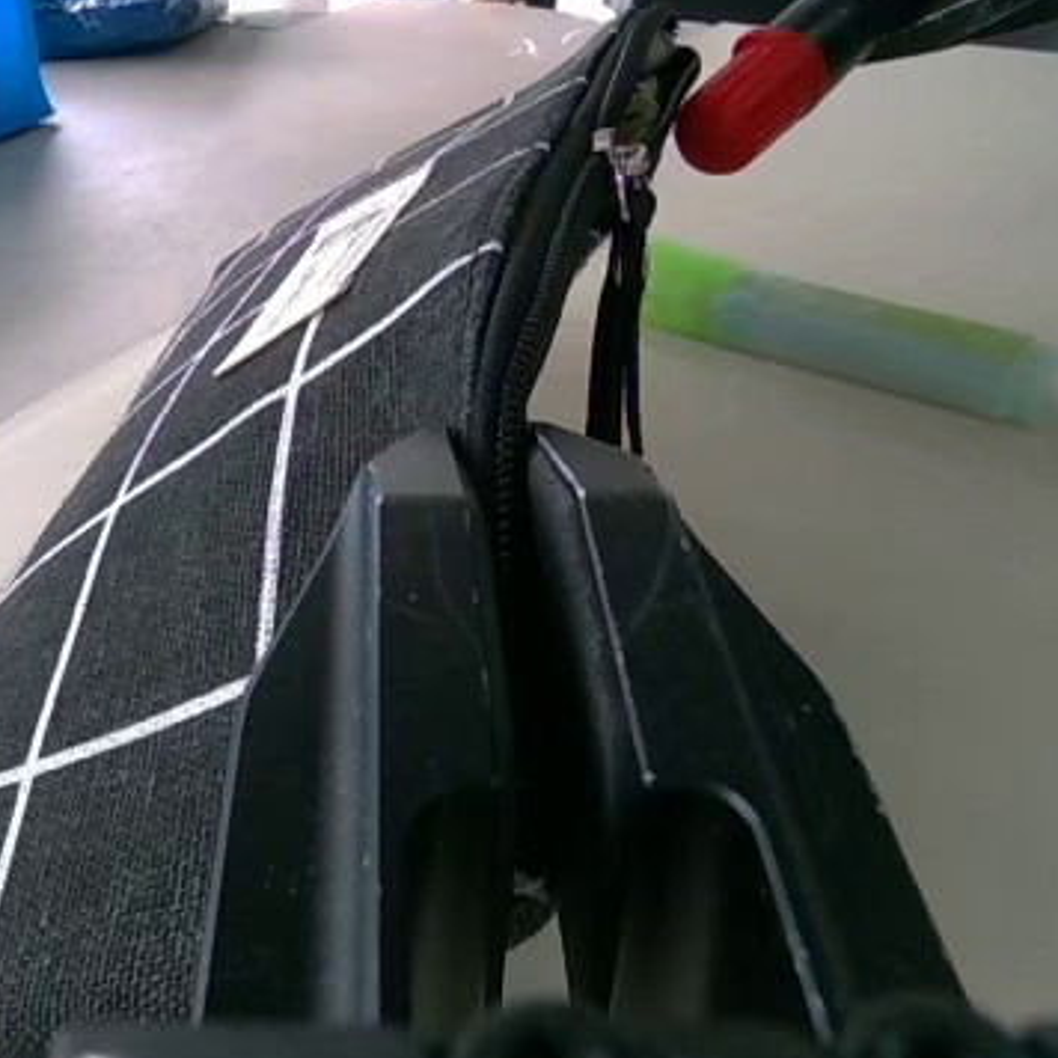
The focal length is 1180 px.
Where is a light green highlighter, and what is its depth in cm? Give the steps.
Position in the image: (907, 352)
Opposite edges: (839, 376), (859, 298)
Apparent span = √((859 − 839)² + (376 − 298)²) = 81 px
Actual span ≈ 1.9 cm
Depth = focal length × actual span / apparent span = 1180 × 1.9 / 81 = 27.7 cm
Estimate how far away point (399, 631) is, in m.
0.067
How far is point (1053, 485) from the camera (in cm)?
24.4
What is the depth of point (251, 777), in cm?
6.4
